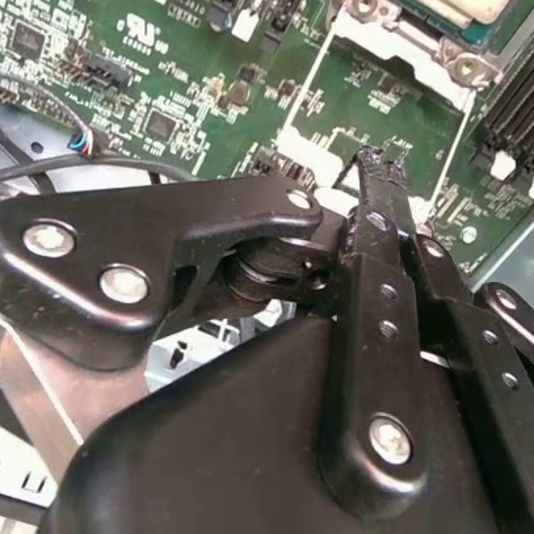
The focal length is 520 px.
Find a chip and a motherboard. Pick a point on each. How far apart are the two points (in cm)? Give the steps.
Chip: at (28, 41), depth ≈ 20.2 cm
Motherboard: at (228, 41), depth ≈ 20.3 cm
Offset across the image ≈ 7.9 cm
Depth offset = 20.3 - 20.2 = 0.1 cm
Total distance = sqrt(offset across the image^2 + depth offset^2) = sqrt(7.9^2 + 0.1^2) = 7.9 cm
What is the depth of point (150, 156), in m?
0.228
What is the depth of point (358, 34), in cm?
18.9
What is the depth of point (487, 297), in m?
0.118
